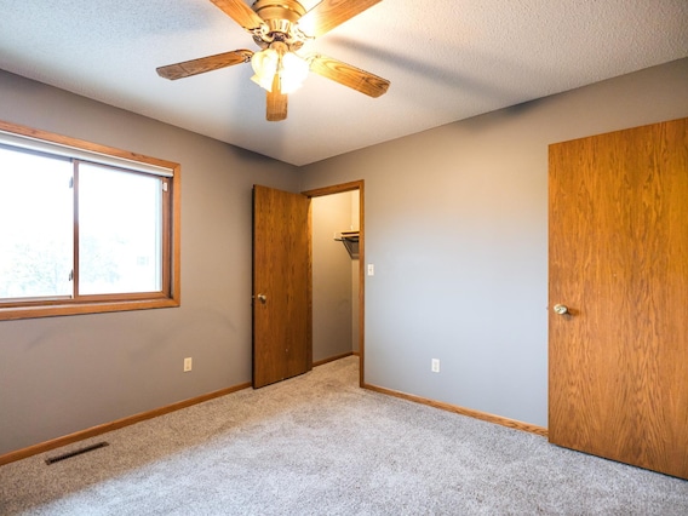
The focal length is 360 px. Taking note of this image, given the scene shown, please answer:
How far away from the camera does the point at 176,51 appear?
6.29ft

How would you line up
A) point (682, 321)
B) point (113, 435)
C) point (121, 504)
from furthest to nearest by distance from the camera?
point (113, 435)
point (682, 321)
point (121, 504)

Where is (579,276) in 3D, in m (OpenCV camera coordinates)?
(1.47, 0.12, 2.32)

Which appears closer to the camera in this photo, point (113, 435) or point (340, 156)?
point (113, 435)

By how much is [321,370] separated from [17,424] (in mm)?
2670

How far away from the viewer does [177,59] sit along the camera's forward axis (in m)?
2.01

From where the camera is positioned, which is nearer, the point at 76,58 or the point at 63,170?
the point at 76,58

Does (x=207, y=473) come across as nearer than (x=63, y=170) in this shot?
Yes

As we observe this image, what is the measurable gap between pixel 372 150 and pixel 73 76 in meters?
2.37

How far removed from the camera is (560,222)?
239cm

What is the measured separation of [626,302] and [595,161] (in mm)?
862

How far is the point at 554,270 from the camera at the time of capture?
241 cm

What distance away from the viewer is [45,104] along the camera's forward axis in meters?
2.21

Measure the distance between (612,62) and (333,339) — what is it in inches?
143

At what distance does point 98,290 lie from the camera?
2.56m

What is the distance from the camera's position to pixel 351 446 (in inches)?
91.8

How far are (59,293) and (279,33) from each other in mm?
2220

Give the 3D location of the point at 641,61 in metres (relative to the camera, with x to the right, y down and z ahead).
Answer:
(1.72, -1.14, 2.16)

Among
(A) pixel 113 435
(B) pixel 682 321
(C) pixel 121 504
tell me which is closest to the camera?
(C) pixel 121 504

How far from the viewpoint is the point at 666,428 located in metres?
2.06

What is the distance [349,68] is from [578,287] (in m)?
1.91

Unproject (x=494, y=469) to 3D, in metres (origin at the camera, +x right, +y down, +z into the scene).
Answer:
(0.86, 1.21, 2.10)

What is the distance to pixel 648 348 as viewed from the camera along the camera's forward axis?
6.93 ft
